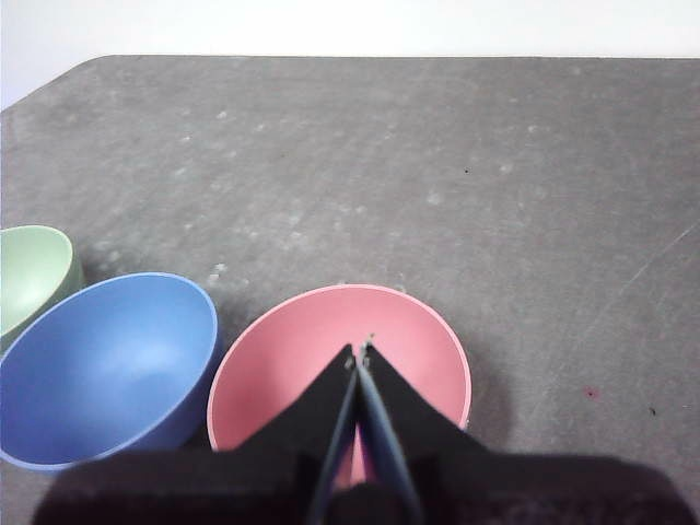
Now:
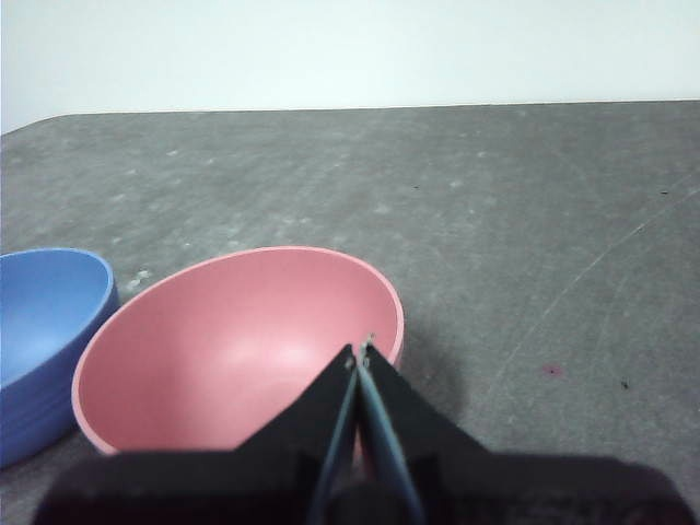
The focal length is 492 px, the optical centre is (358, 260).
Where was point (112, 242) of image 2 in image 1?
[184, 228]
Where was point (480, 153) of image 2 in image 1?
[531, 127]
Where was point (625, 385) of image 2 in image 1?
[653, 411]
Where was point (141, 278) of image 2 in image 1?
[219, 272]
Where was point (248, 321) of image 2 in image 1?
[328, 342]
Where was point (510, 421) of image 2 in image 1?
[552, 441]
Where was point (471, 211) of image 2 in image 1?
[521, 205]
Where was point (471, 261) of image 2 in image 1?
[521, 268]
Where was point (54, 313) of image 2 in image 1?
[157, 321]
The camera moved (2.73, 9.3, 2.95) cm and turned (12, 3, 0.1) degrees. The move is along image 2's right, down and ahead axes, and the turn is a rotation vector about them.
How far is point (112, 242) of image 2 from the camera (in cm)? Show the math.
Match in image 1: (184, 228)
Lens distortion: small
With the camera's turn undone = (184, 228) rotated by (-12, -3, -0.1) degrees = (153, 332)
Parallax in y = 332 - 242 = 90 px
Pixels from centre = 332 - 260 = 72 px
Depth = (focal length · move down - pixels from centre · move ahead) / parallax = (492 · 9.3 - 72 · 2.95) / 90 = (4575.6 - 212.4) / 90 = 4363.2 / 90 = 48.5 cm
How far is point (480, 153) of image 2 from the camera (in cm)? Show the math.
Match in image 1: (531, 127)
Lens distortion: small
With the camera's turn undone = (531, 127) rotated by (-12, -3, -0.1) degrees = (497, 234)
Parallax in y = 234 - 153 = 81 px
Pixels from centre = 234 - 260 = -26 px
Depth = (focal length · move down - pixels from centre · move ahead) / parallax = (492 · 9.3 - (-26) · 2.95) / 81 = (4575.6 - (-76.7)) / 81 = 4652.3 / 81 = 57.4 cm
